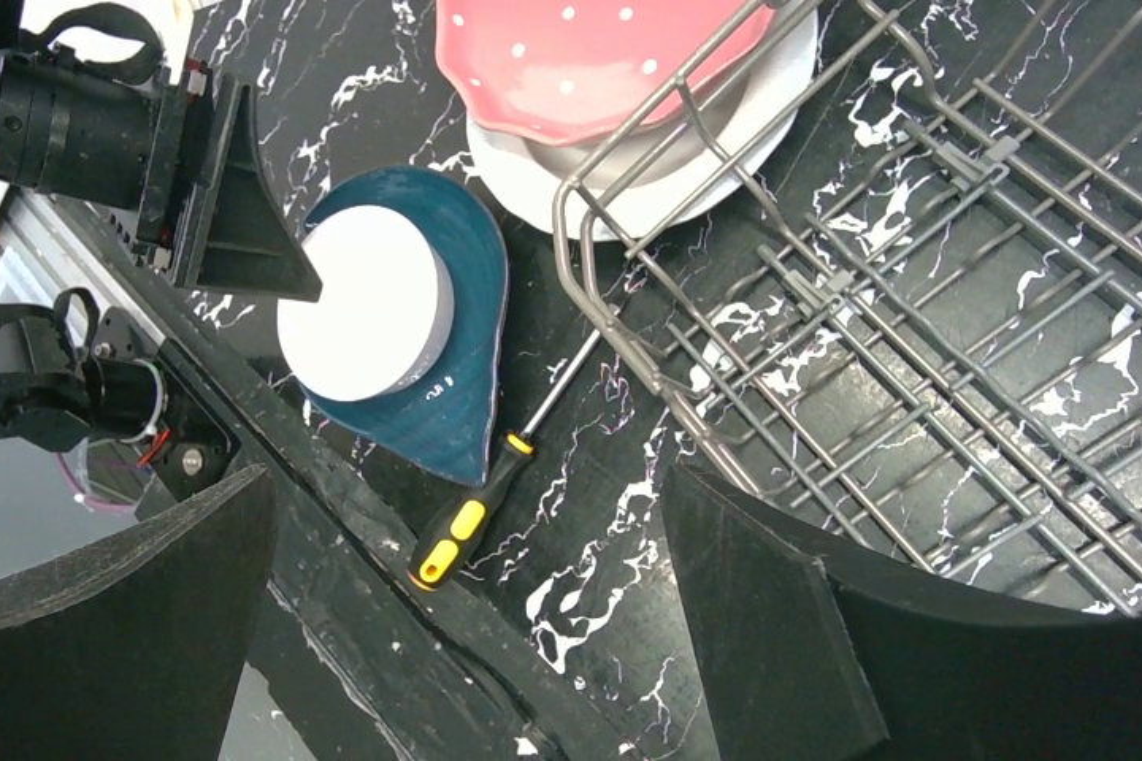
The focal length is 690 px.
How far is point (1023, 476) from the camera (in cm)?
28.4
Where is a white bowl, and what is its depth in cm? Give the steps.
Location: (364, 340)
Opposite edges: (333, 398), (404, 218)
Span in pixels = sqrt((404 - 333)**2 + (398 - 218)**2) = 193 px
Physical span ~ 10.7 cm
Distance = focal length * physical span / span in pixels = 690 * 10.7 / 193 = 38.3 cm
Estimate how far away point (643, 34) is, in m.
0.34
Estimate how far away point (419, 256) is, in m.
0.37
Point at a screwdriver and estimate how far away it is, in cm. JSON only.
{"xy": [452, 535], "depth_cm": 37.8}
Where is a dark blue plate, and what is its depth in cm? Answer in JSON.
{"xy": [430, 420], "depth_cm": 40.4}
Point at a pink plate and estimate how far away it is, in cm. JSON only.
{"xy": [555, 64], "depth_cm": 35.9}
